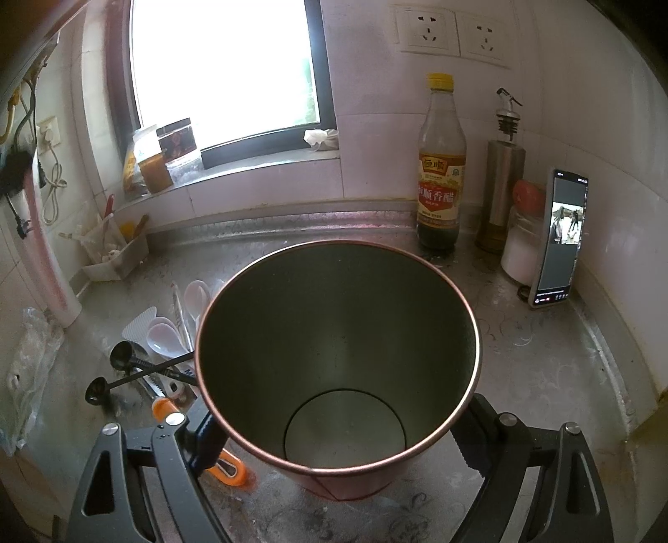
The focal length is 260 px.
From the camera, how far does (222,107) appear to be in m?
0.423

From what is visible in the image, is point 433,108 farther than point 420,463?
Yes

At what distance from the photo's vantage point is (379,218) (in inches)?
15.92

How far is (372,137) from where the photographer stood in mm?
328

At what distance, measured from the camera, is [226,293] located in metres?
0.092

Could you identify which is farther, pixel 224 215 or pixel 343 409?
pixel 224 215

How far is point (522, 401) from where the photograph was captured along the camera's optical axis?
0.169 m

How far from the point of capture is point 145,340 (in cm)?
25.5

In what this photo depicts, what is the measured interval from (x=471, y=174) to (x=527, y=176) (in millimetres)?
106

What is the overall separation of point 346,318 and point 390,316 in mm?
21

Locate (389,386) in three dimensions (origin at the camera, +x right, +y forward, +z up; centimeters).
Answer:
(2.9, 13.9, -5.3)

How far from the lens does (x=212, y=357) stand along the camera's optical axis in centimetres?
8.1

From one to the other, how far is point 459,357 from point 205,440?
3.68 inches

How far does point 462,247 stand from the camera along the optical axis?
35.7 centimetres

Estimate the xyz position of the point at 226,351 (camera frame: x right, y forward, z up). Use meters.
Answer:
(-0.043, 0.091, -0.022)

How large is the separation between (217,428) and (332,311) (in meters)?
0.075

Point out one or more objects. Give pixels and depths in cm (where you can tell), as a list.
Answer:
- serrated knife (153,386): 20.9 cm
- plastic bag (29,368)
- tall metal cup (418,451): 5.1 cm
- white jar (522,247): 25.5 cm
- propped phone (560,238)
- steel oil dispenser (501,184): 27.9 cm

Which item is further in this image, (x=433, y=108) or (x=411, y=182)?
(x=411, y=182)
